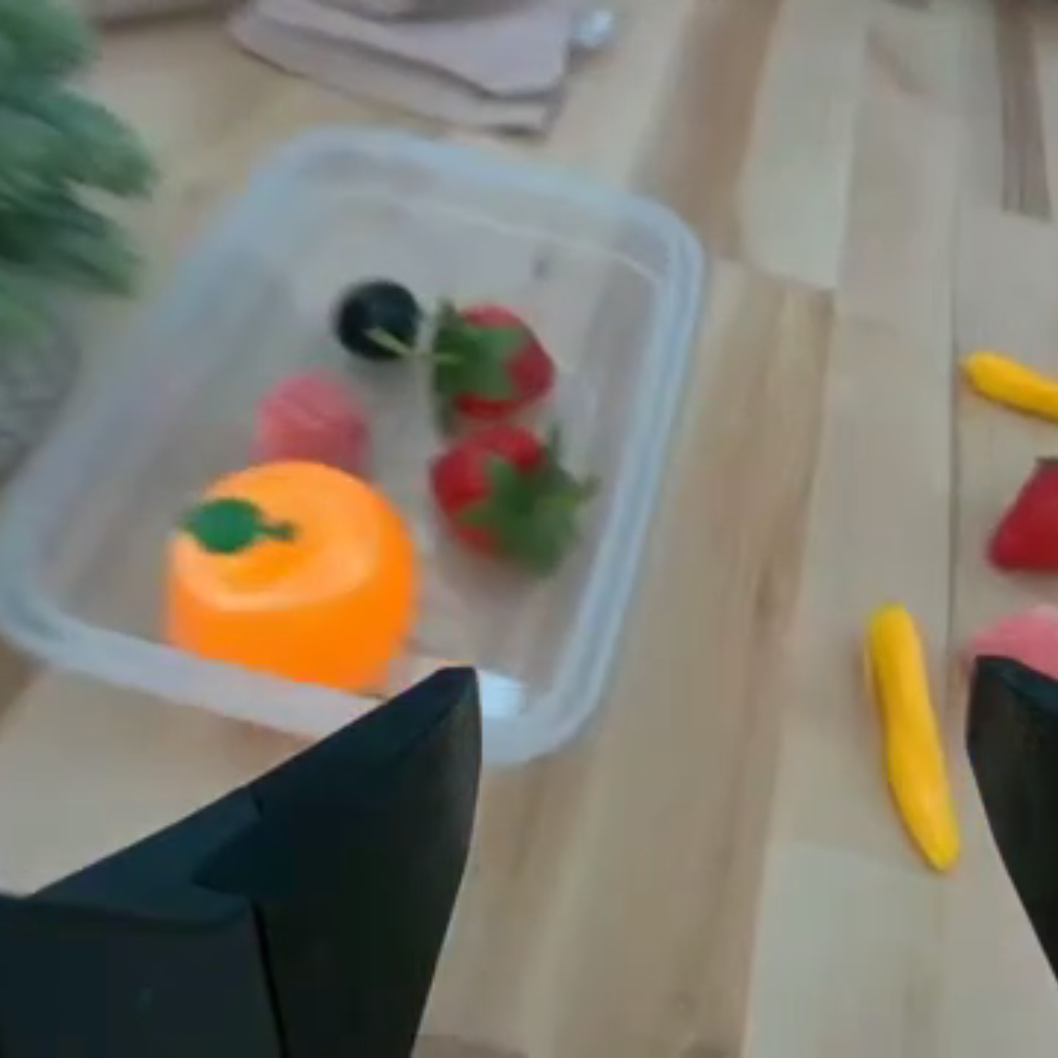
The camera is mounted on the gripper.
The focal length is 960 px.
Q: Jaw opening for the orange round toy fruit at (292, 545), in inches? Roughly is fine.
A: 2 inches
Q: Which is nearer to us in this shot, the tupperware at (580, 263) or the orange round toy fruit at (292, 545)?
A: Going with the orange round toy fruit.
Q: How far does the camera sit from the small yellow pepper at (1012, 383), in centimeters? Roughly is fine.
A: The depth is 32 centimeters.
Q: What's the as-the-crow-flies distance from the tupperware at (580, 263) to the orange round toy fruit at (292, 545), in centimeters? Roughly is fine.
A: Approximately 18 centimeters.
